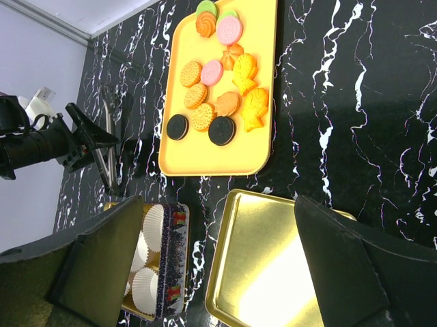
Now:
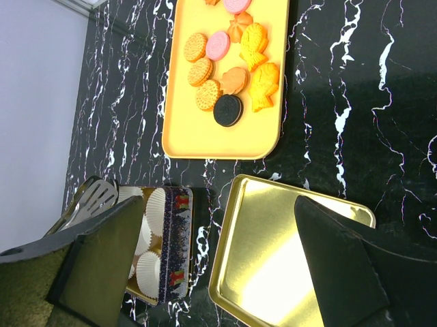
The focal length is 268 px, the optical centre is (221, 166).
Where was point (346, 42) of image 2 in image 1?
[326, 71]
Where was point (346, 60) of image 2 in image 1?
[327, 86]
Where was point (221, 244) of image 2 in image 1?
[217, 256]
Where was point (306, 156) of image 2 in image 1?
[294, 171]
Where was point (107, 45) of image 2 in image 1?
[105, 71]
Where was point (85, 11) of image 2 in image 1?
[83, 40]
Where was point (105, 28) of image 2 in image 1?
[103, 56]
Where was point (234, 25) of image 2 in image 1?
[227, 55]
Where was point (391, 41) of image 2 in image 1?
[364, 70]
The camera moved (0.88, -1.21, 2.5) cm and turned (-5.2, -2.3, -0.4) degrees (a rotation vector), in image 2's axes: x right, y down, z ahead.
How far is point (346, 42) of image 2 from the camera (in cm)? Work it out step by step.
Same point in image 1: (326, 71)
Lens distortion: small
Without the rotation = (326, 71) rotated by (5.2, 2.3, 0.4) degrees = (344, 42)
Parallax in x = 344 - 346 = -2 px, too small to triangulate
Estimated depth: about 29.4 cm
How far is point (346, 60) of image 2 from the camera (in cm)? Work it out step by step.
Same point in image 1: (327, 86)
Lens distortion: small
Without the rotation = (327, 86) rotated by (5.2, 2.3, 0.4) degrees = (344, 58)
Parallax in x = 344 - 346 = -2 px, too small to triangulate
Estimated depth: about 29.2 cm
